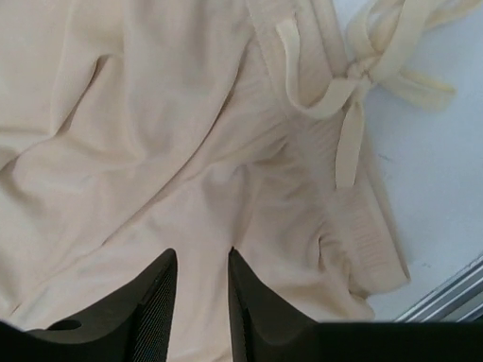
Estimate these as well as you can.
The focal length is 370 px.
### To put the thin fabric located at (104, 126) dead centre, is aiming the camera a bit more to the right the correct fix?
no

### Where would you grab the drawstring located at (410, 10), its right or left side, to pull it out toward the nearest side edge of the image?
right

